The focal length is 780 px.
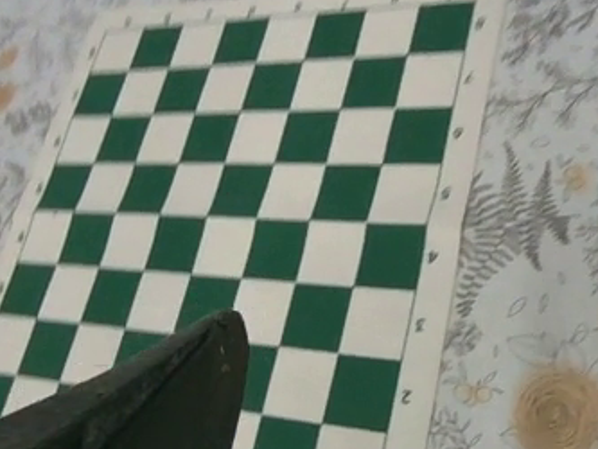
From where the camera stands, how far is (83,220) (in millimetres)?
552

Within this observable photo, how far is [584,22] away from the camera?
41.6cm

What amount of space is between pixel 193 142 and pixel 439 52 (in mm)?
174

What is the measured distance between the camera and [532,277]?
0.375 metres

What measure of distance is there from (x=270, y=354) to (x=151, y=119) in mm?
206

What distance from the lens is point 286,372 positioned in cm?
42.6

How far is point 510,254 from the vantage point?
0.386 m

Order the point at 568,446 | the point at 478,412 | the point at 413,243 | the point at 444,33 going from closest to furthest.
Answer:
the point at 568,446 < the point at 478,412 < the point at 413,243 < the point at 444,33

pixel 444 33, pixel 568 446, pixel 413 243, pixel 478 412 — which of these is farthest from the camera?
pixel 444 33

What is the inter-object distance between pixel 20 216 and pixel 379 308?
29.4cm

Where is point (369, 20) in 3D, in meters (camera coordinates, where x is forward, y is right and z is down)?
(0.496, 0.046, -0.130)

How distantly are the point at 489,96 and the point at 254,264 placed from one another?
167 mm

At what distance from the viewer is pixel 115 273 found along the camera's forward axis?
1.698ft

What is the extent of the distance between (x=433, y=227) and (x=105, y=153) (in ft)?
0.850

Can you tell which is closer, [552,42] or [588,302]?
[588,302]

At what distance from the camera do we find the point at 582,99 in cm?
39.8

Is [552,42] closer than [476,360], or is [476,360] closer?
[476,360]

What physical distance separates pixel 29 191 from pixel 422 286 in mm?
318

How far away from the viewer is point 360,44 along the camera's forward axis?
1.614ft

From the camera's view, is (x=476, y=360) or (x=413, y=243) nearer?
(x=476, y=360)

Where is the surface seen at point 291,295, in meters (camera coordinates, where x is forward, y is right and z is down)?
(0.443, -0.002, 0.040)

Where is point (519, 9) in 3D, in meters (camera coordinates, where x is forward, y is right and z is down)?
(0.442, 0.130, -0.127)

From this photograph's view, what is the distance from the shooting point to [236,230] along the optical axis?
1.580ft
